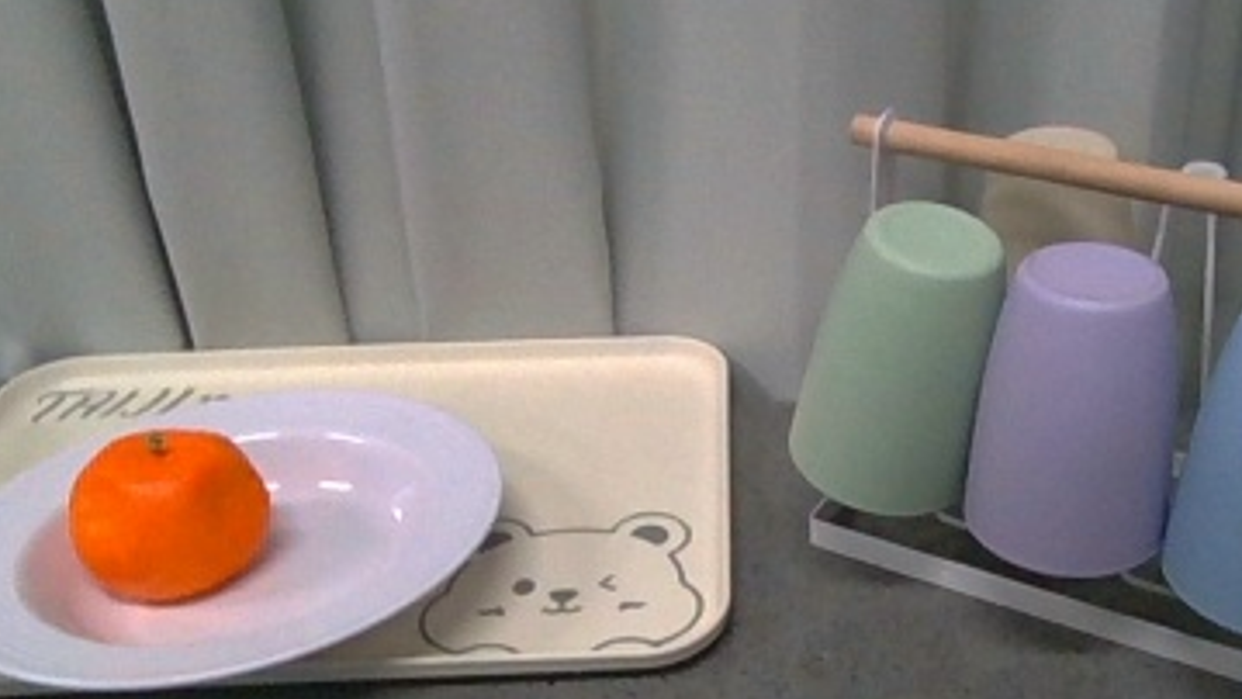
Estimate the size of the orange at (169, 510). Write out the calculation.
Real size: about 6.9 cm
Edge pixels: (169, 430), (169, 600)
Size in pixels = 600 - 430 = 170 px
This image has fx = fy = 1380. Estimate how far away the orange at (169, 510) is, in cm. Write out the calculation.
Depth = focal length * real size / size in pixels = 1380 * 6.9 / 170 = 56.0 cm
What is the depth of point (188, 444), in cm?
56.4
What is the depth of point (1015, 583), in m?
0.57
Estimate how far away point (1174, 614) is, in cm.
55.7
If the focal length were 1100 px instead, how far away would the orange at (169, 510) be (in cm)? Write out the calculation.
Depth = focal length * real size / size in pixels = 1100 * 6.9 / 170 = 44.6 cm
